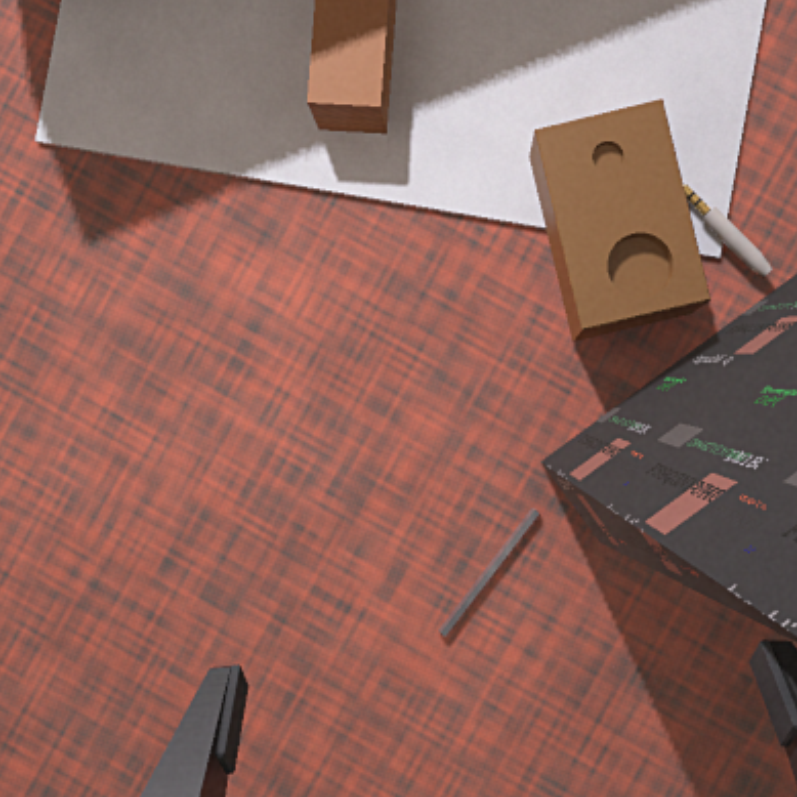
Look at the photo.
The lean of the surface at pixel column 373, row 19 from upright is 90 deg.
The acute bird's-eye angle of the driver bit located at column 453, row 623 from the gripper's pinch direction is 50 deg.
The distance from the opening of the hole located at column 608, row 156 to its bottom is 0.003 meters.
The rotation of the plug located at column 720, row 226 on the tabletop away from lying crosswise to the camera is 46 deg.
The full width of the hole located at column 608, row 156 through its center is 0.011 meters.
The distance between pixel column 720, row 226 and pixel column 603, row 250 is 0.052 meters.
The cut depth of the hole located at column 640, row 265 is 0.006 meters.
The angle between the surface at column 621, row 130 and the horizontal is 1 deg.
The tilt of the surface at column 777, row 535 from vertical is 12 deg.
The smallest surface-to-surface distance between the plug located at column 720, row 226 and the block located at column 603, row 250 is 0.006 meters.
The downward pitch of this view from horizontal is 82 deg.
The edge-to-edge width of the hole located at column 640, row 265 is 0.024 meters.
